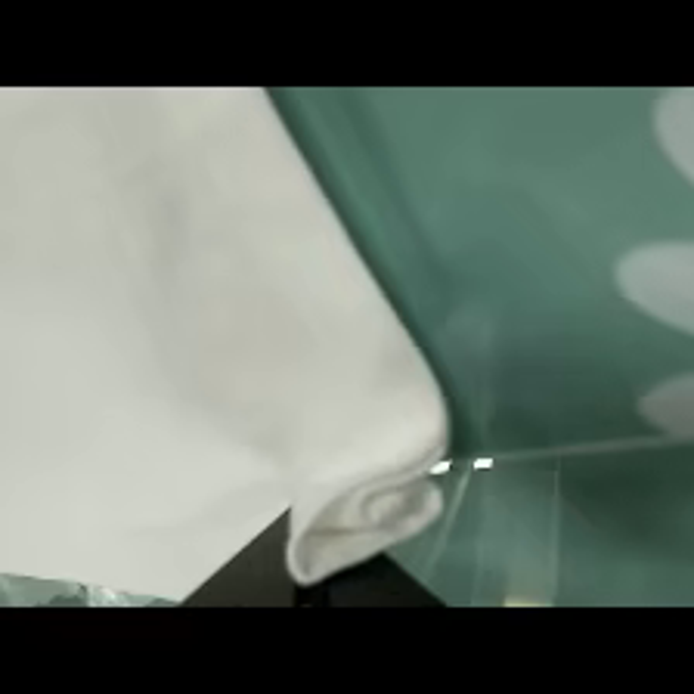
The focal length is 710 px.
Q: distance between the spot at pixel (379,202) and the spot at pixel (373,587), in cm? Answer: About 7.4 centimeters, straight-line.
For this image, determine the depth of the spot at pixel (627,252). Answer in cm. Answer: Around 11.6 centimeters.
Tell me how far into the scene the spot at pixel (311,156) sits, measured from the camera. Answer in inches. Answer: It's 5.3 inches away.
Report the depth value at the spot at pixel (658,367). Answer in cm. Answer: It's about 12.5 centimeters away.
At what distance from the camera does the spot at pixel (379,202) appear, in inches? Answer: Estimated at 5.3 inches.
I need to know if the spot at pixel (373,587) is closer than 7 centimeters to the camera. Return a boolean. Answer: False
